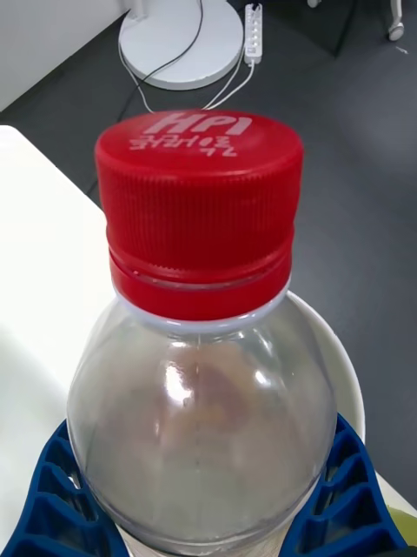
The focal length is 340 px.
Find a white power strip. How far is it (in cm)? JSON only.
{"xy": [252, 18], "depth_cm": 158.5}
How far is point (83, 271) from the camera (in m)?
0.515
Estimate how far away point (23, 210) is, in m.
0.546
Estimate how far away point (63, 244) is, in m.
0.528
